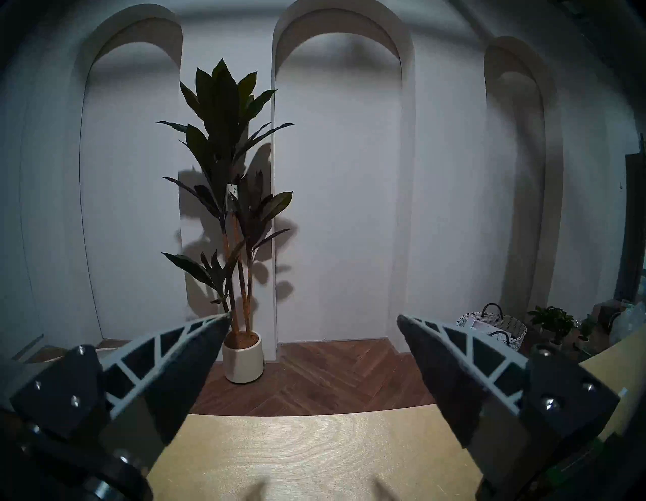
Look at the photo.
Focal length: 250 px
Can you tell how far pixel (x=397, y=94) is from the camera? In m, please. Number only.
1.44
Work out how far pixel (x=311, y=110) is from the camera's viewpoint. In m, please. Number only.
1.42
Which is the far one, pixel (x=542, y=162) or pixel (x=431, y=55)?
pixel (x=542, y=162)
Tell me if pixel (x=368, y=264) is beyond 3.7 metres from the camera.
no
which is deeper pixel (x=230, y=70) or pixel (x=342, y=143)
pixel (x=342, y=143)
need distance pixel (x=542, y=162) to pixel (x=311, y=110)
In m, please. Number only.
1.84
